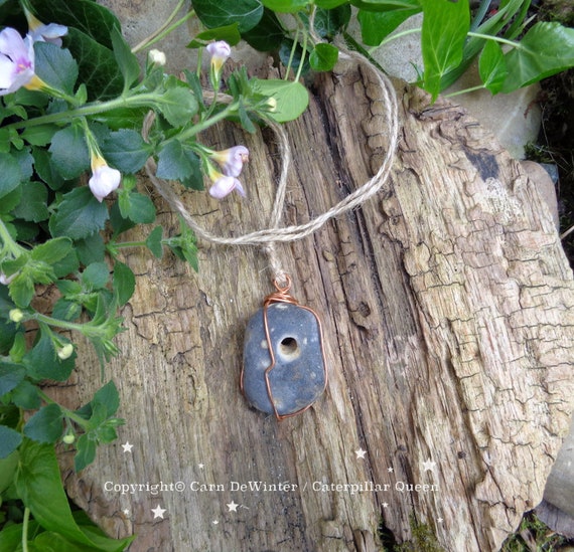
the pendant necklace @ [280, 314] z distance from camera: 11.4 inches
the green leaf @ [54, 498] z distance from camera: 10.6 inches
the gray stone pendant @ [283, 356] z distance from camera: 11.4 inches
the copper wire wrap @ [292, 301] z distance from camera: 11.7 inches
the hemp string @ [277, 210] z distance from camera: 11.9 inches
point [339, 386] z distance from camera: 11.8 inches
